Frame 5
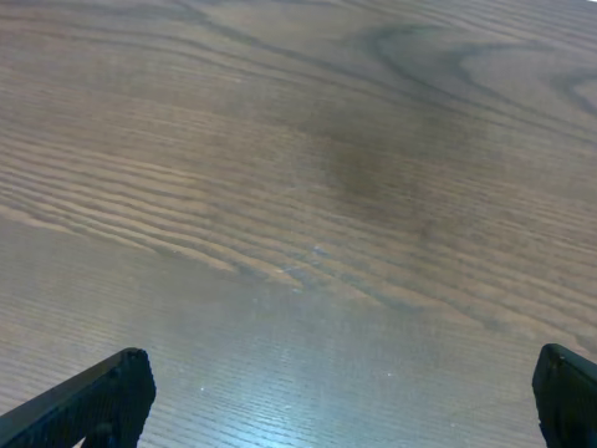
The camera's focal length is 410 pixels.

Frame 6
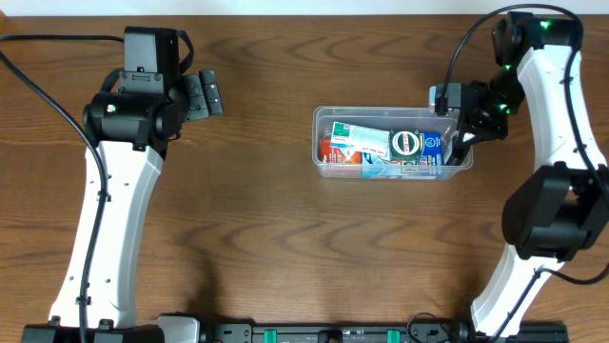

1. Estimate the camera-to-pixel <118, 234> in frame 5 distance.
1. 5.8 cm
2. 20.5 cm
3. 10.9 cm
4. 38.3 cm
4. 38.3 cm
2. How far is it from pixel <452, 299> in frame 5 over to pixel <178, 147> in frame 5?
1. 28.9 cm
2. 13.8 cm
1. 28.9 cm
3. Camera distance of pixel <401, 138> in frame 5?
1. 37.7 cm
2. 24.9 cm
1. 37.7 cm
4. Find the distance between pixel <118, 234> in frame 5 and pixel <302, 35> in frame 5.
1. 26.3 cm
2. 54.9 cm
1. 26.3 cm
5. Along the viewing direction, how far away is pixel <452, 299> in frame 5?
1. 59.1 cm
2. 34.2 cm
2. 34.2 cm
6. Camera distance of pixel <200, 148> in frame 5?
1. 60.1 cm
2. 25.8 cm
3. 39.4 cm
3. 39.4 cm
